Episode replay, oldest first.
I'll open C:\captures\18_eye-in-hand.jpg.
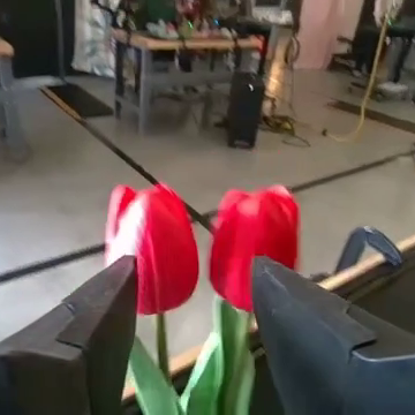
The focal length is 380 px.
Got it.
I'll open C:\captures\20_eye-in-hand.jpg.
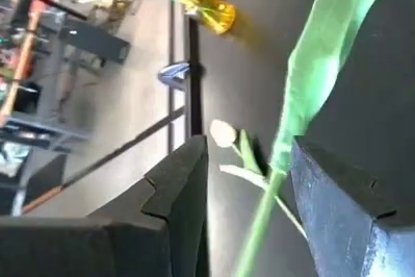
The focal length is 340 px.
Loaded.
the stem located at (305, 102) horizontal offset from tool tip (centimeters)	right 2.0
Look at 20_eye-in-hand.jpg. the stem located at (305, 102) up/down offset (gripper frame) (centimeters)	up 1.1
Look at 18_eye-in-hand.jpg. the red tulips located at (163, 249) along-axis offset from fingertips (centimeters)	2.6
